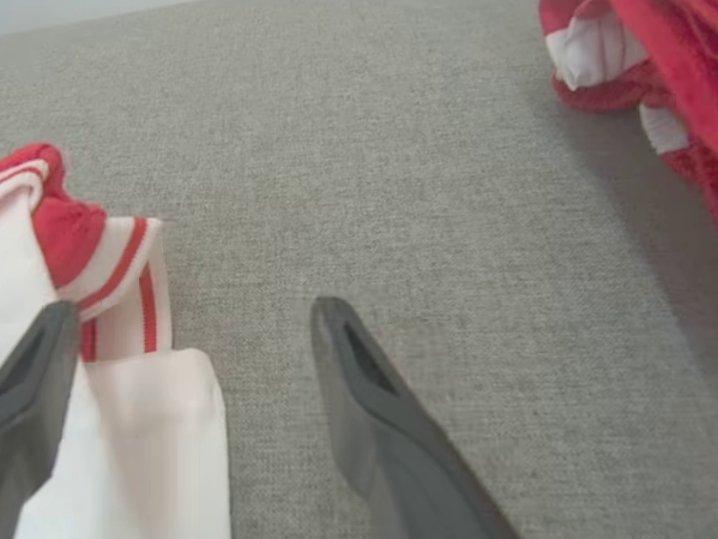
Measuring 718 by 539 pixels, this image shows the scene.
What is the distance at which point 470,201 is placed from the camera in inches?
7.17

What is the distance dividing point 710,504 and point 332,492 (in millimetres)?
72

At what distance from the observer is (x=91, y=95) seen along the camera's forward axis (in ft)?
0.74

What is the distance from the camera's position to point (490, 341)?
0.498 feet

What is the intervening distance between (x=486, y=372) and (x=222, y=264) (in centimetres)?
7.4

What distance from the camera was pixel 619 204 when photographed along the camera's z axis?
0.593 ft

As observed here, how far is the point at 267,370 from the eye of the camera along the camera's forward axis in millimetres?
146

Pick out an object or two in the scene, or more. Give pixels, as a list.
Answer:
- white sleeve [120, 497]

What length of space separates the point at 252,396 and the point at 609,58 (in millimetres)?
133

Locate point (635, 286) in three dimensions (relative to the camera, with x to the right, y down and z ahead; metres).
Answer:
(0.066, 0.004, 0.163)

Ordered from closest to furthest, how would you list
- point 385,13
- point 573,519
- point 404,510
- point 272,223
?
point 404,510
point 573,519
point 272,223
point 385,13

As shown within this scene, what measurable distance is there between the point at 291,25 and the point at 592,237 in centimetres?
16.9

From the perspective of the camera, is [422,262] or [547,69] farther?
[547,69]

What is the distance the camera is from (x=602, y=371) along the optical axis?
14.8 centimetres

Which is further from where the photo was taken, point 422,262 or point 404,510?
point 422,262

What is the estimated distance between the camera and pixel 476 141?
0.20m

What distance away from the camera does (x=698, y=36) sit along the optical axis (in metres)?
0.14

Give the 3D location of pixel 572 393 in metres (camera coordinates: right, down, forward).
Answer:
(0.046, 0.027, 0.144)
